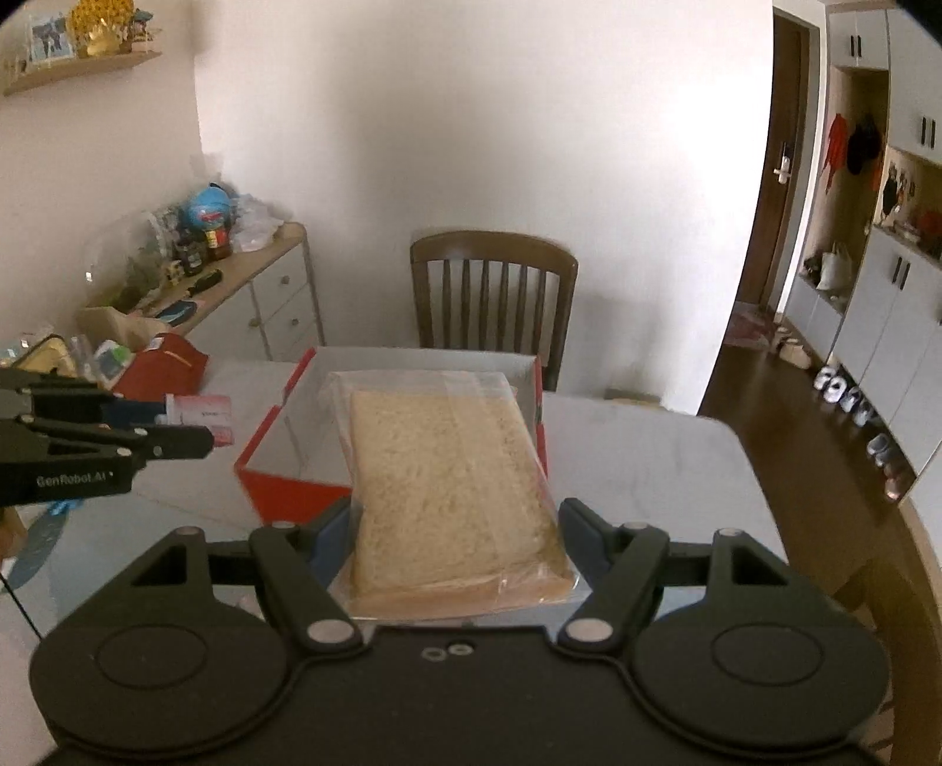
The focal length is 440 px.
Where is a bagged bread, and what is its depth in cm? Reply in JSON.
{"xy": [456, 535], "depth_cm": 12.7}
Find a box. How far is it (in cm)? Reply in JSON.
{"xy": [295, 442], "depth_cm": 48.6}
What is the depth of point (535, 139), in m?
0.95
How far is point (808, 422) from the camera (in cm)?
170.8
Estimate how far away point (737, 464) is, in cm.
49.5
